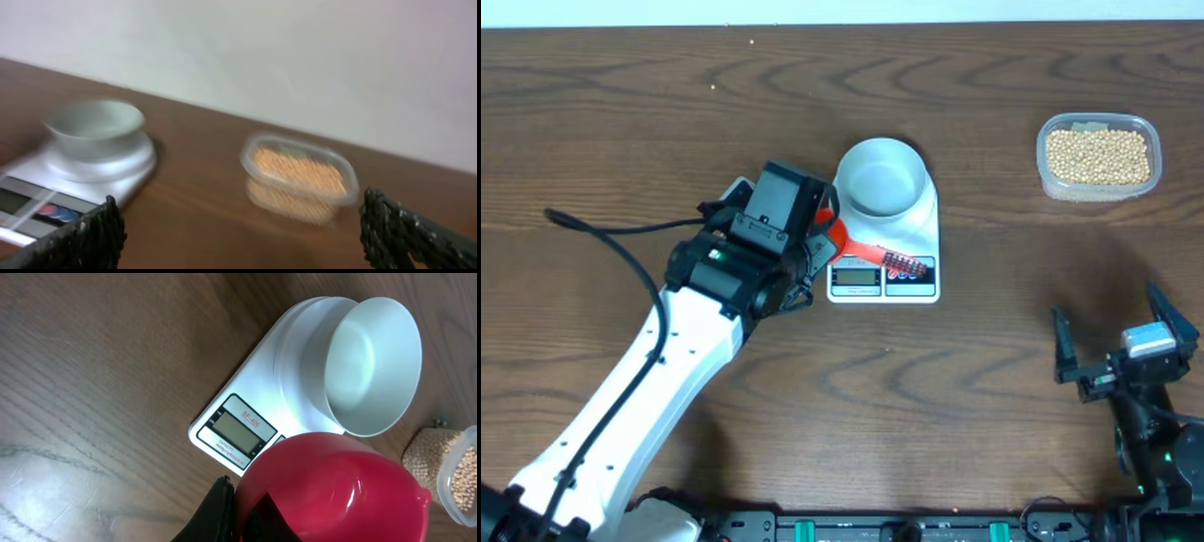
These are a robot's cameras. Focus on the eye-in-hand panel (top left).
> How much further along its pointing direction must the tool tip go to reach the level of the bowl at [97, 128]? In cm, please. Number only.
28.2
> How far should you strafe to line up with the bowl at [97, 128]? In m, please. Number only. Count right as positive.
-0.225
